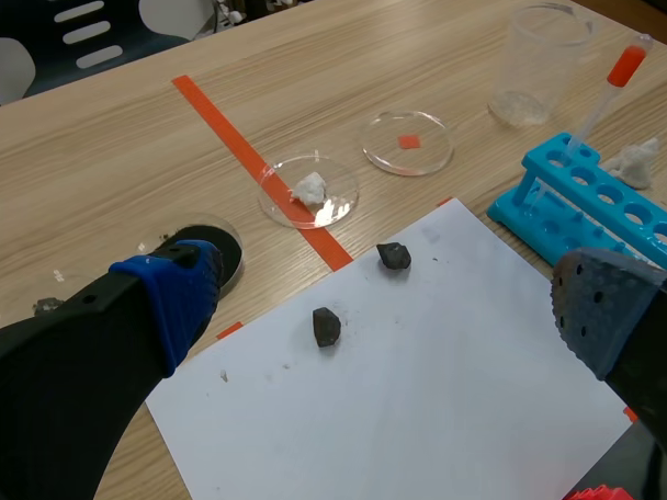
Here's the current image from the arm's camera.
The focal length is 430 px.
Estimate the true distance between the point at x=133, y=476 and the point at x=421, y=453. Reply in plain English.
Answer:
~0.178 m
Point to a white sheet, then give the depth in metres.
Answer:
x=422, y=405, 0.284 m
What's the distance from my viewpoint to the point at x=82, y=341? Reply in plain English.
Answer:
Roughly 0.072 m from the viewpoint.
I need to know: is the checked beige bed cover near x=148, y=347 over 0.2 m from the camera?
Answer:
I don't see any checked beige bed cover in this image.
